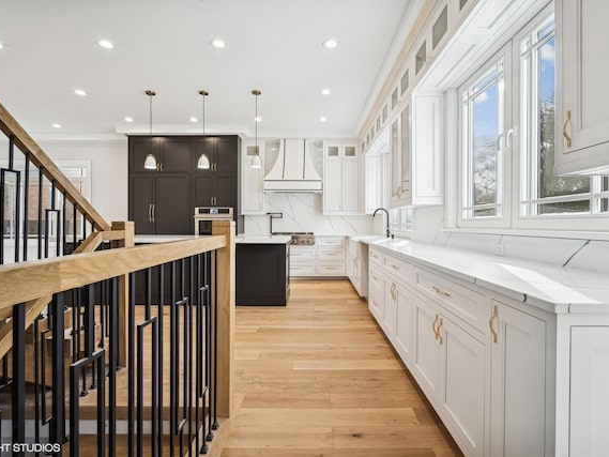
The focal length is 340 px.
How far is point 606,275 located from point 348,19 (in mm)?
2645

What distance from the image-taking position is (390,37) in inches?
124

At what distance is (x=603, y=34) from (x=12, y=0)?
3844 mm

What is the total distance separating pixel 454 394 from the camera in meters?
1.58

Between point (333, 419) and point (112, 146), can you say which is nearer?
point (333, 419)

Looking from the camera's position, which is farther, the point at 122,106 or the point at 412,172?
the point at 122,106

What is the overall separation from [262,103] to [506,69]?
11.3ft

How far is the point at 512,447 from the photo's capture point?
111 centimetres

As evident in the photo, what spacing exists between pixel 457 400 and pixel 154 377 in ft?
4.27

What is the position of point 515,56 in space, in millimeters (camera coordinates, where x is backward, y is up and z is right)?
(-2100, 1088, 1332)

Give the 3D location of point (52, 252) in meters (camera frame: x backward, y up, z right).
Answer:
(-6.88, -0.46, -4.97)

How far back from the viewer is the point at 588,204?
159cm

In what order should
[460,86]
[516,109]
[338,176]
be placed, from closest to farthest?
1. [516,109]
2. [460,86]
3. [338,176]

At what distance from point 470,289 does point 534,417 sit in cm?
51

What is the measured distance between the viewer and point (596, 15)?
108 cm

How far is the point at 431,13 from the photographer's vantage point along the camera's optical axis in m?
2.48

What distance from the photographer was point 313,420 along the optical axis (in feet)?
6.33

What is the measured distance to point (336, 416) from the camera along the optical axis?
1.95 meters

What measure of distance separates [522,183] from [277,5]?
226cm

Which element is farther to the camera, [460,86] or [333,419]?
[460,86]

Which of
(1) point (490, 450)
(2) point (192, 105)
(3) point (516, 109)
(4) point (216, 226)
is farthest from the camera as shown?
(2) point (192, 105)

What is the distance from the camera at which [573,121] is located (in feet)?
3.89

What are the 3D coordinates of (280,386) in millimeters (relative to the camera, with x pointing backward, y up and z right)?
(-2305, -1073, -157)
